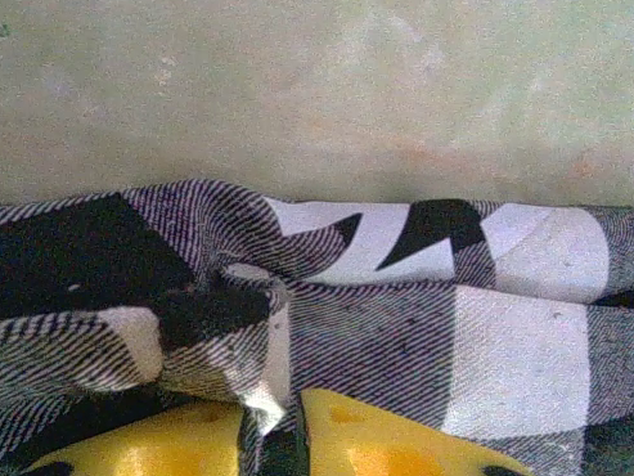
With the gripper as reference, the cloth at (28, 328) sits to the left.
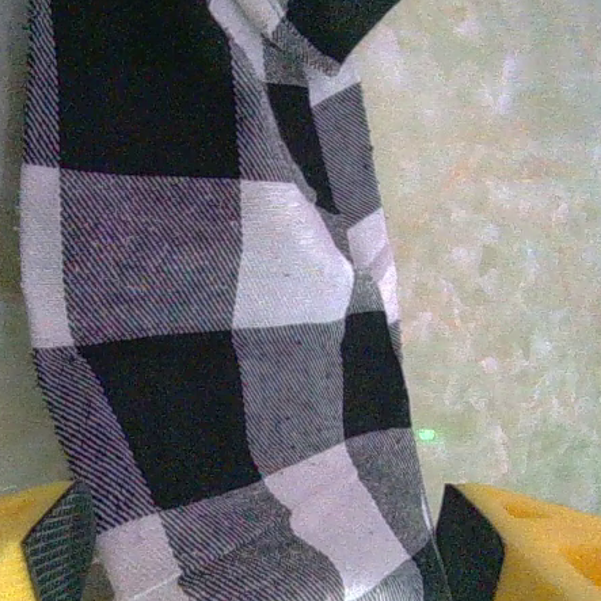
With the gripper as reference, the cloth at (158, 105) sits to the left.
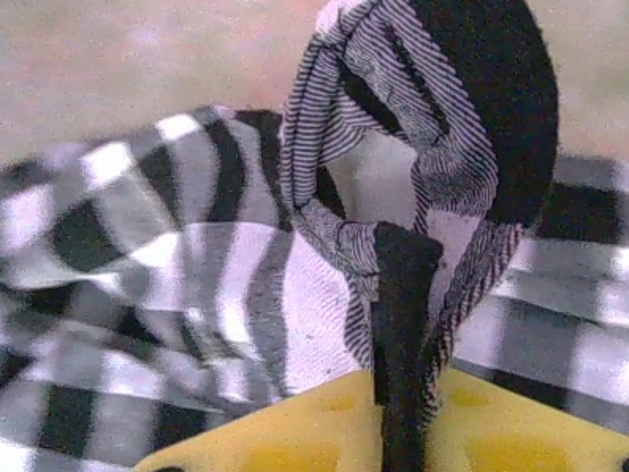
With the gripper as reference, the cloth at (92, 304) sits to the left.
